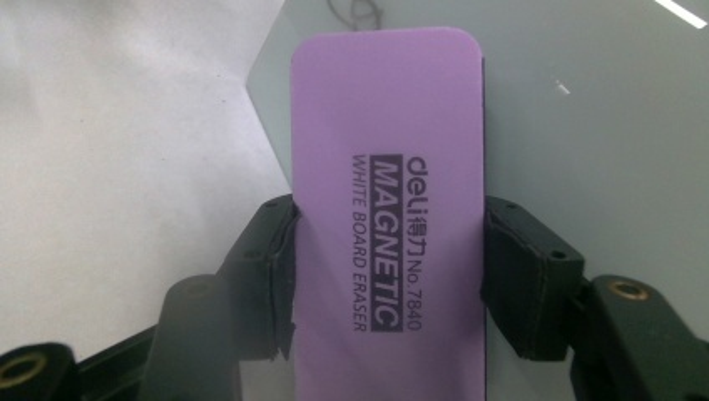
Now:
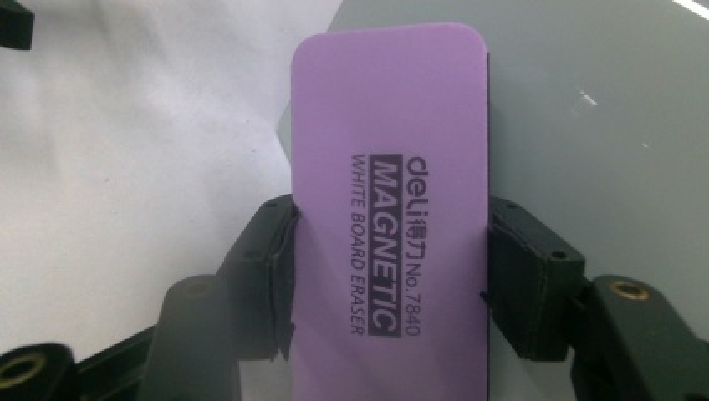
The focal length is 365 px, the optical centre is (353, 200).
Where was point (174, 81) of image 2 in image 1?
[148, 34]
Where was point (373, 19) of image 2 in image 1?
out of view
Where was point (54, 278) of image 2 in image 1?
[36, 201]
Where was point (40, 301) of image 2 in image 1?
[24, 220]
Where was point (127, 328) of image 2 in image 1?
[105, 245]
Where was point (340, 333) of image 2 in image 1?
moved
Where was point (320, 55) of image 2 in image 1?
moved
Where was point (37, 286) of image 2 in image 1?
[20, 207]
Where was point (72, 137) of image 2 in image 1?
[48, 80]
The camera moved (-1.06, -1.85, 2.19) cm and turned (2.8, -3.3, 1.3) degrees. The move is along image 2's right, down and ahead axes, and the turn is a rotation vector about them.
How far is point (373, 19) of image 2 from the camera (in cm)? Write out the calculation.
In image 1: out of view, so can't triangulate
Depth by eye ≈ 14.3 cm
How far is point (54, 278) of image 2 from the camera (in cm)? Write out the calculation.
In image 1: (36, 201)
Lens distortion: small
Corrected for the turn = (36, 201) rotated by (-2.8, 3.3, -1.3) degrees = (71, 225)
Disparity in y = 225 - 278 = -53 px
Pixels from centre = 225 - 200 = 25 px
Depth = (focal length * move down - pixels from centre * move ahead) / disparity = (365 * (-1.85) - 25 * 2.19) / (-53) = (-675.25 - 54.75) / (-53) = -730 / (-53) = 13.8 cm
